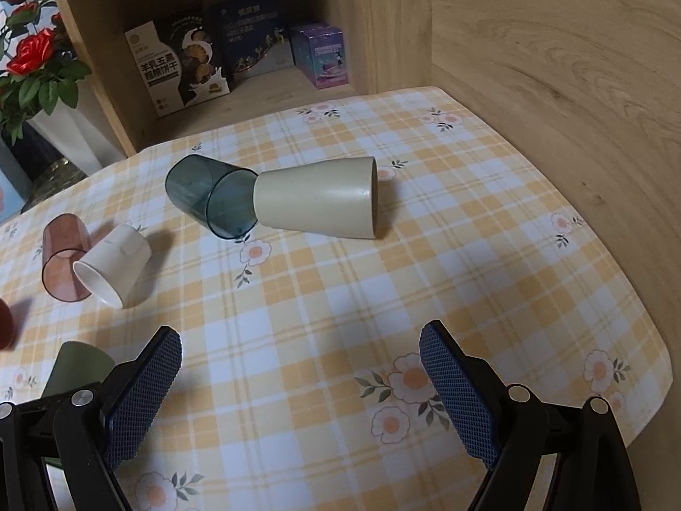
Query: As the camera sees it, on which side, right or left, is the white cup at (110,266) free to be touched without a sideways swipe also catching the beige cup at (330,196)?
Result: left
Query: To list the beige cup at (330,196) after the brown translucent cup at (67,243) when naming things across the image from one edge to the other, which edge, left or right, do you begin at?
Result: left
Query: To centre the brown translucent cup at (67,243), which direction would be counterproductive to pan, right or left?
Result: right
